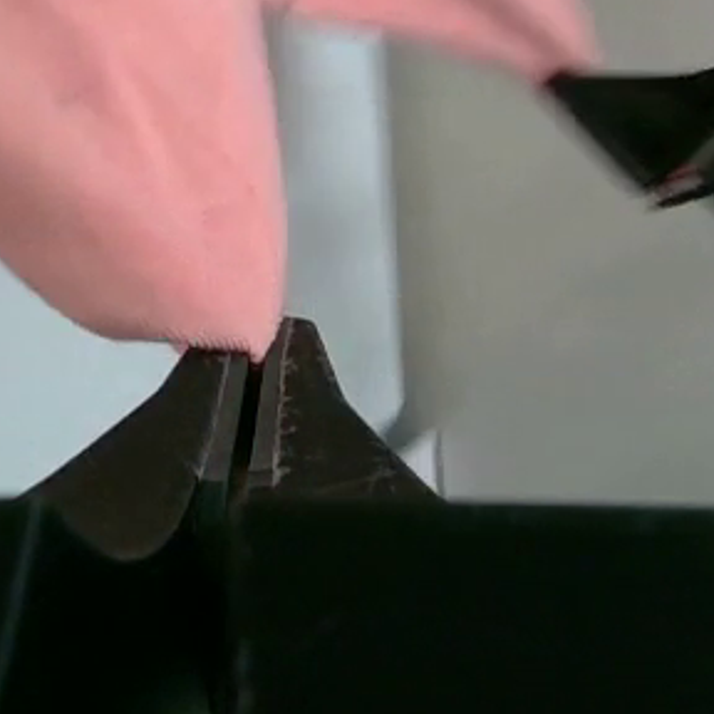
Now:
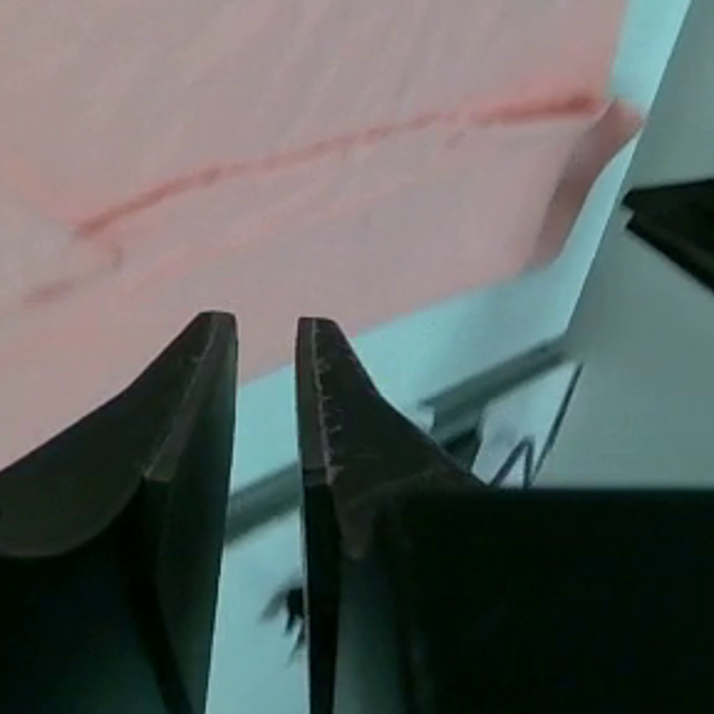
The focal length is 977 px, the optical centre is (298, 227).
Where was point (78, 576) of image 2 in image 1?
on the gripper
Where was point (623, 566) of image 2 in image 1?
on the gripper
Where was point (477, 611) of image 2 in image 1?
on the gripper
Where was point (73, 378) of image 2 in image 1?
out of view
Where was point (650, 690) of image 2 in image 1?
on the gripper
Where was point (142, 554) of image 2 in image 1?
on the gripper
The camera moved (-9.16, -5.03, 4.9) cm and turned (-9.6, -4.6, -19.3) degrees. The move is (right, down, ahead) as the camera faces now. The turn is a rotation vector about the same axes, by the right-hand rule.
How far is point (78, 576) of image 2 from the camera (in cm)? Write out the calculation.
Match in image 1: it moves with the camera, so can't triangulate
Depth ≈ 5.5 cm
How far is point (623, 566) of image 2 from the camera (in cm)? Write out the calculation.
Match in image 1: it moves with the camera, so can't triangulate
Depth ≈ 3.2 cm
